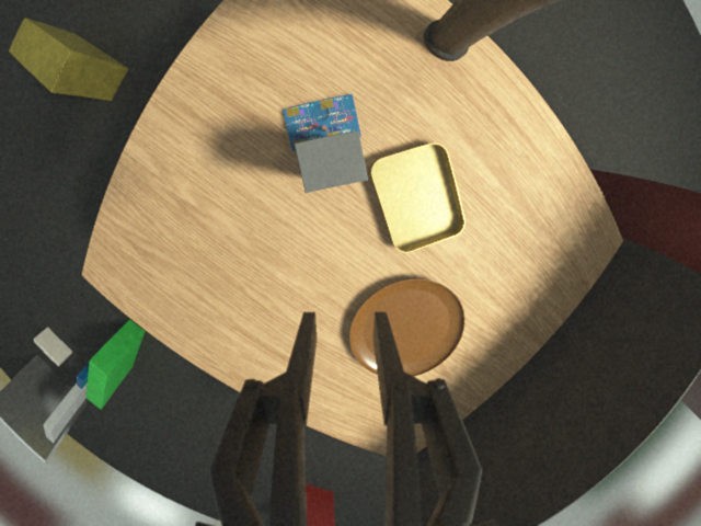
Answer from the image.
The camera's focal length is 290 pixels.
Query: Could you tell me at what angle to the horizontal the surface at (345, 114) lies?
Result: 0 deg.
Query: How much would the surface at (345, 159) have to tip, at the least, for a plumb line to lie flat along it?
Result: 90 deg.
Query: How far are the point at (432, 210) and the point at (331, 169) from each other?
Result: 11.7 inches.
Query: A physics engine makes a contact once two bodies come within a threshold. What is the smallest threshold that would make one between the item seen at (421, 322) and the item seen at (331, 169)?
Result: 8.9 inches.
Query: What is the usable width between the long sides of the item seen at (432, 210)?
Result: 5.7 inches.
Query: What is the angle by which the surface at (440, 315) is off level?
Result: 0 deg.
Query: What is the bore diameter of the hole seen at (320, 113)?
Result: 1.3 inches.
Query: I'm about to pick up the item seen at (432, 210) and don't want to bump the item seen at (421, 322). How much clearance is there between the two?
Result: 2.3 inches.
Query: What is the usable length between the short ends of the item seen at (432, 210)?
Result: 7.1 inches.
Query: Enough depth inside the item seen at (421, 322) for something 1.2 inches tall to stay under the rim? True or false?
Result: False.
